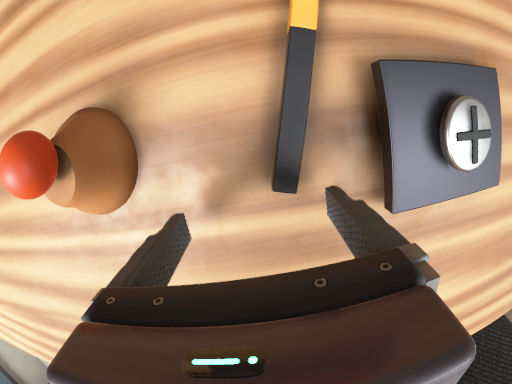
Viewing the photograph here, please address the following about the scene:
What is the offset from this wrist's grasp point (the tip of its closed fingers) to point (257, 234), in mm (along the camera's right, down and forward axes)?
(2, 22, 39)

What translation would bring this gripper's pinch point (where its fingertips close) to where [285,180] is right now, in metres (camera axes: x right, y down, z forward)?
(0.023, -0.026, 0.000)

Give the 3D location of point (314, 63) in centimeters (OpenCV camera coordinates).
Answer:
(4.8, -10.6, 17.7)

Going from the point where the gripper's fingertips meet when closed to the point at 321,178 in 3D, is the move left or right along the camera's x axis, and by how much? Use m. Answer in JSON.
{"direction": "right", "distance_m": 0.058}

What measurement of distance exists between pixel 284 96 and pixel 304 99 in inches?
0.59

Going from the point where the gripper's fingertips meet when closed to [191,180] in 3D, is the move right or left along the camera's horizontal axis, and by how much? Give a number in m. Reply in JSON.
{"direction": "left", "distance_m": 0.057}

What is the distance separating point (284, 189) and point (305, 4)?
14.8cm

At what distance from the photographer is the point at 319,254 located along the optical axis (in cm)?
22.9

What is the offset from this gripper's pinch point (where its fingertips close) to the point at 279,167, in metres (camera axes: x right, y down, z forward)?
(0.018, -0.036, -0.003)

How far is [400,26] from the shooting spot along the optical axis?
161mm

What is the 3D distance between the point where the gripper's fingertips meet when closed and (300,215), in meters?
0.052

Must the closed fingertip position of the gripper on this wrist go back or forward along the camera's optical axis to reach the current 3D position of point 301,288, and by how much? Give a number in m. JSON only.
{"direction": "back", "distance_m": 0.121}

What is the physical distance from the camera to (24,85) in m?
0.178

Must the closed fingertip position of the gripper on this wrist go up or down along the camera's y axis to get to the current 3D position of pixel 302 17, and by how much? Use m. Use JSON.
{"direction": "up", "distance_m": 0.148}

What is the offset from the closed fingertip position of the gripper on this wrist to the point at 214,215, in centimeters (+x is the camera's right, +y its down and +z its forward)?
(-3.8, 0.4, 3.4)

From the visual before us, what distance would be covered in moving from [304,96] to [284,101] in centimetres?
1.5

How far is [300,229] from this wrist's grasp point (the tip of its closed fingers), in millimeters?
58

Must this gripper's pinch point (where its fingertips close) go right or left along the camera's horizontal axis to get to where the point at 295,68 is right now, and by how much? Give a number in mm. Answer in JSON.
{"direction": "right", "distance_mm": 29}

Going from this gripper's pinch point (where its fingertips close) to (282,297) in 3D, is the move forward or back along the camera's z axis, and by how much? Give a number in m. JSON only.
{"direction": "back", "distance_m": 0.123}

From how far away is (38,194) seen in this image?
0.124 meters
